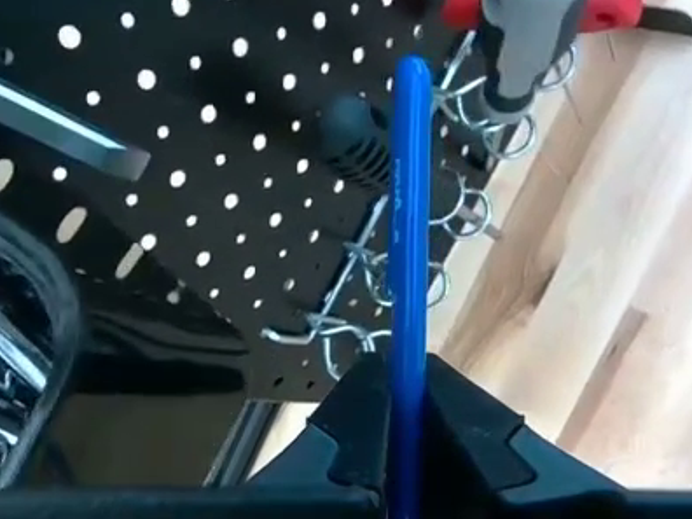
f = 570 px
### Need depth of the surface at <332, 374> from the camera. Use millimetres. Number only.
321

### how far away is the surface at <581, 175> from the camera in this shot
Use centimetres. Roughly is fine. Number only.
33

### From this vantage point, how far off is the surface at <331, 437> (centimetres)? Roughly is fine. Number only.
7

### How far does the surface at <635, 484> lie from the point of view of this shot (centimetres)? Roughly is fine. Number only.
28

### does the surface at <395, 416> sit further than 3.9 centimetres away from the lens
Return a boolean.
True

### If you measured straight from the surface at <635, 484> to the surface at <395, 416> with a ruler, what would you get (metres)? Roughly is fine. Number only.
0.25

